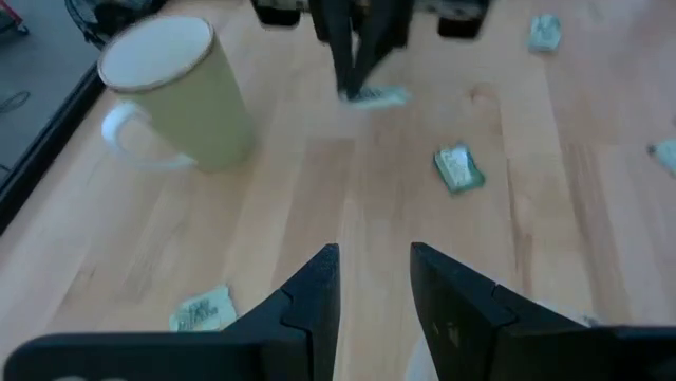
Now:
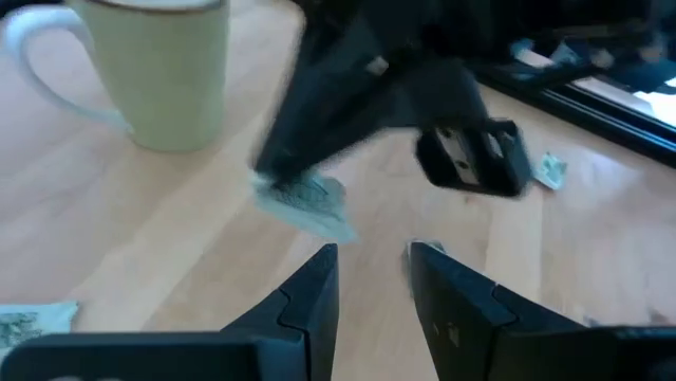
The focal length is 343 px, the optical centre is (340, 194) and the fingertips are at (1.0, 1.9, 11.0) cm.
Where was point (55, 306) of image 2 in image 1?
[215, 291]
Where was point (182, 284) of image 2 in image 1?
[282, 250]
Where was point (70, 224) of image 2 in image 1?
[194, 241]
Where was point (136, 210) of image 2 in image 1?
[227, 215]
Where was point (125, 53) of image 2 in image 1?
[171, 114]
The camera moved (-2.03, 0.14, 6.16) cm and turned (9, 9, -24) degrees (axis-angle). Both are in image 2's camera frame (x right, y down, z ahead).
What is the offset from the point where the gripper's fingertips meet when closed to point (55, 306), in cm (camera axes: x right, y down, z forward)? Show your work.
Match in image 1: (215, 291)
Lens distortion: small
With the camera's turn undone = (215, 291) rotated by (-9, -9, 24) degrees = (97, 281)
Parallax in x = 97 − 55 = 42 px
Pixels from centre = 97 − 340 = -243 px
Depth = (focal length × move right − pixels from centre × move ahead) ÷ parallax = (343 × (-2.03) − (-243) × 6.16) ÷ 42 = (-696.29 − (-1496.88)) ÷ 42 = 800.59 ÷ 42 = 19.1 cm
Right of the camera ≈ -16.1 cm
Down from the camera ≈ 6.3 cm
From the fingertips = (right, down, depth) − fingertips = (-16.1, 6.3, 19.1) − (1.0, 1.9, 11.0) = (-17.1, 4.4, 8.1) cm
Is that point where the fingertips would close? no
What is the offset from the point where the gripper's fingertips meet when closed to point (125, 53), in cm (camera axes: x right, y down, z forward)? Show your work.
Match in image 1: (171, 114)
Lens distortion: small
With the camera's turn undone = (171, 114) rotated by (-9, -9, 24) degrees = (148, 88)
Parallax in y = 88 − 53 = 35 px
Pixels from centre = 88 − 194 = -106 px
Depth = (focal length × move down − pixels from centre × move ahead) ÷ parallax = (343 × 0.14 − (-106) × 6.16) ÷ 35 = (48.02 − (-652.96)) ÷ 35 = 700.98 ÷ 35 = 20.0 cm
Right of the camera ≈ -12.7 cm
Down from the camera ≈ -8.3 cm
From the fingertips = (right, down, depth) − fingertips = (-12.7, -8.3, 20.0) − (1.0, 1.9, 11.0) = (-13.7, -10.2, 9.0) cm
Is that point where the fingertips would close? no
